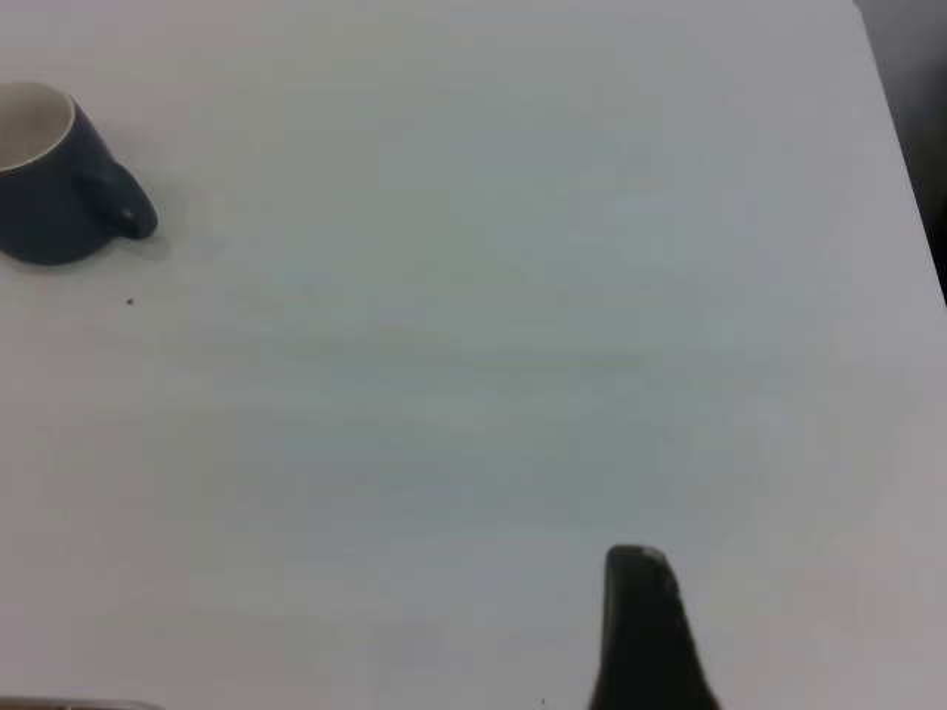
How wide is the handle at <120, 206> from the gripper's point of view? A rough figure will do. approx. 0.03 m
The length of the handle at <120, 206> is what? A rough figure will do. approx. 0.06 m
